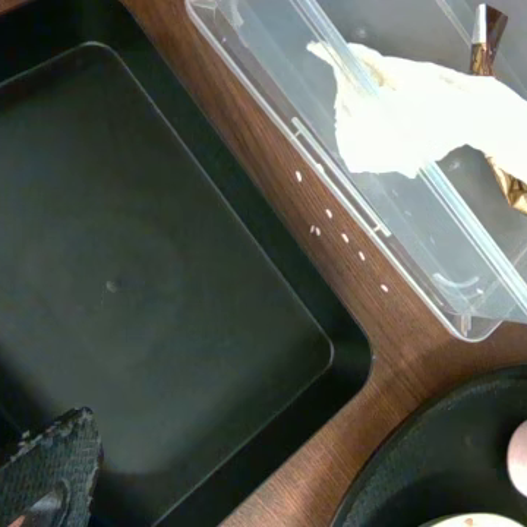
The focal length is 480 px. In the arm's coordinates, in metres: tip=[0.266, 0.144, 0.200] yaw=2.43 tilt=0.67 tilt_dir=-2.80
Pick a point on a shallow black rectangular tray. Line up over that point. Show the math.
Shallow black rectangular tray: at (92, 278)
Spot straight below the gripper: (205, 353)
Offset right in the image ≈ -0.064 m
Offset up in the image ≈ 0.044 m
Image right, in the arm's axes = (cos(yaw), sin(yaw)) = (cos(2.43), sin(2.43)) = (-0.757, 0.653)
Image up, in the arm's axes = (-sin(yaw), cos(yaw)) = (-0.653, -0.757)
Move = offset right × image right + offset up × image up = -0.064 × (-0.757, 0.653) + 0.044 × (-0.653, -0.757) = (0.020, -0.075) m
Goal = tip + move = (0.266, 0.144) + (0.020, -0.075) = (0.286, 0.069) m
Length of the move = √(0.020² + (-0.075)²) = 0.078 m
Lined up to begin with (within 0.02 m)? 0.078 ≥ 0.02, so no
